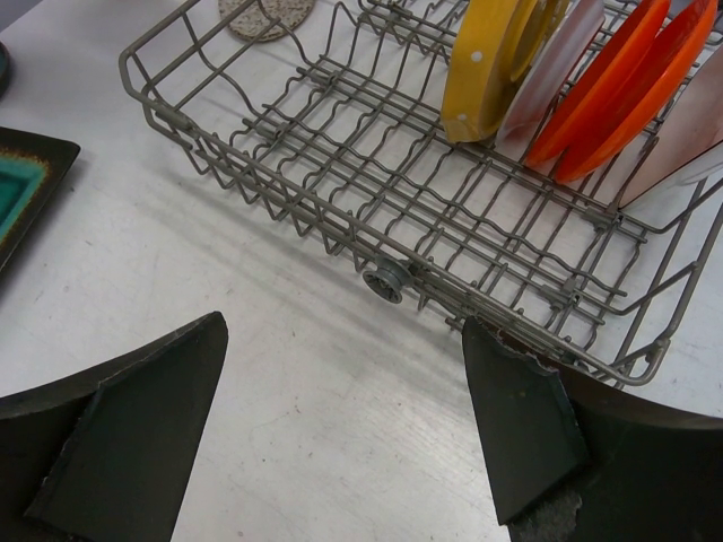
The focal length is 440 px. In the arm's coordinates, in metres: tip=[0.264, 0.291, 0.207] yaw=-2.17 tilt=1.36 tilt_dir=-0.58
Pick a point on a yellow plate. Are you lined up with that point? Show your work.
Yellow plate: at (501, 36)
Going straight down, the gripper lands at: (372, 421)
Error right in the picture ~ 0.088 m
Error up in the picture ~ 0.202 m
Picture right, in the arm's axes = (cos(yaw), sin(yaw)) = (cos(-2.17), sin(-2.17)) = (-0.564, -0.826)
Picture up, in the arm's axes = (-sin(yaw), cos(yaw)) = (0.826, -0.564)
Move = error right * picture right + error up * picture up = 0.088 * (-0.564, -0.826) + 0.202 * (0.826, -0.564) = (0.117, -0.187) m
Goal = tip + move = (0.264, 0.291) + (0.117, -0.187) = (0.381, 0.104) m
Distance to move = sqrt(0.117**2 + (-0.187)**2) = 0.221 m
Lined up (within 0.02 m)? 0.221 >= 0.02, so no
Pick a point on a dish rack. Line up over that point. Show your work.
Dish rack: at (328, 138)
Going straight down, the gripper lands at: (372, 421)
Error right in the picture ~ -0.039 m
Error up in the picture ~ 0.251 m
Picture right, in the arm's axes = (cos(yaw), sin(yaw)) = (cos(-2.17), sin(-2.17)) = (-0.564, -0.826)
Picture up, in the arm's axes = (-sin(yaw), cos(yaw)) = (0.826, -0.564)
Move = error right * picture right + error up * picture up = -0.039 * (-0.564, -0.826) + 0.251 * (0.826, -0.564) = (0.229, -0.109) m
Goal = tip + move = (0.264, 0.291) + (0.229, -0.109) = (0.493, 0.182) m
Distance to move = sqrt(0.229**2 + (-0.109)**2) = 0.254 m
Lined up before the move (within 0.02 m)? 0.254 >= 0.02, so no
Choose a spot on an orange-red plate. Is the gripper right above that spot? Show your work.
Orange-red plate: at (578, 113)
Going straight down, the gripper lands at: (372, 421)
Error right in the picture ~ 0.143 m
Error up in the picture ~ 0.177 m
Picture right, in the arm's axes = (cos(yaw), sin(yaw)) = (cos(-2.17), sin(-2.17)) = (-0.564, -0.826)
Picture up, in the arm's axes = (-sin(yaw), cos(yaw)) = (0.826, -0.564)
Move = error right * picture right + error up * picture up = 0.143 * (-0.564, -0.826) + 0.177 * (0.826, -0.564) = (0.066, -0.218) m
Goal = tip + move = (0.264, 0.291) + (0.066, -0.218) = (0.330, 0.073) m
Distance to move = sqrt(0.066**2 + (-0.218)**2) = 0.228 m
Lined up (within 0.02 m)? 0.228 >= 0.02, so no
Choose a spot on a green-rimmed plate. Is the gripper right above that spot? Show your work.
Green-rimmed plate: at (36, 160)
Going straight down, the gripper lands at: (372, 421)
Error right in the picture ~ -0.314 m
Error up in the picture ~ 0.230 m
Picture right, in the arm's axes = (cos(yaw), sin(yaw)) = (cos(-2.17), sin(-2.17)) = (-0.564, -0.826)
Picture up, in the arm's axes = (-sin(yaw), cos(yaw)) = (0.826, -0.564)
Move = error right * picture right + error up * picture up = -0.314 * (-0.564, -0.826) + 0.230 * (0.826, -0.564) = (0.367, 0.130) m
Goal = tip + move = (0.264, 0.291) + (0.367, 0.130) = (0.631, 0.421) m
Distance to move = sqrt(0.367**2 + 0.130**2) = 0.389 m
Lined up (within 0.02 m)? 0.389 >= 0.02, so no
